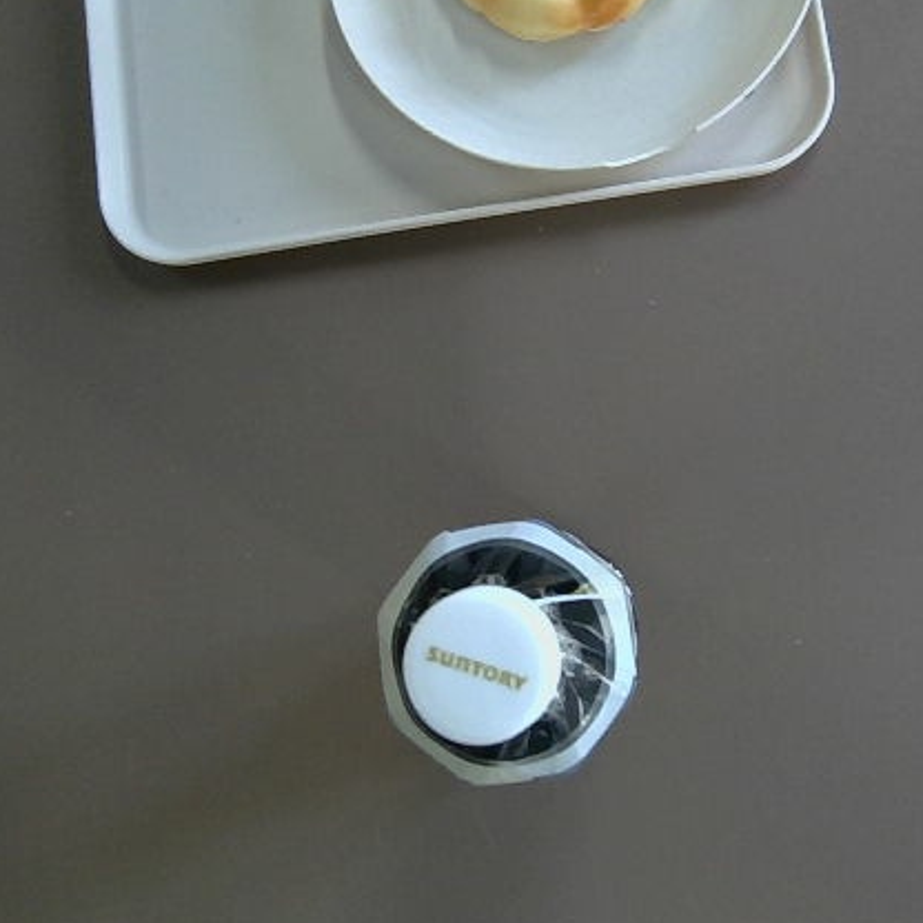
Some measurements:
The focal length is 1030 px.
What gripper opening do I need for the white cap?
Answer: Around 1.2 inches.
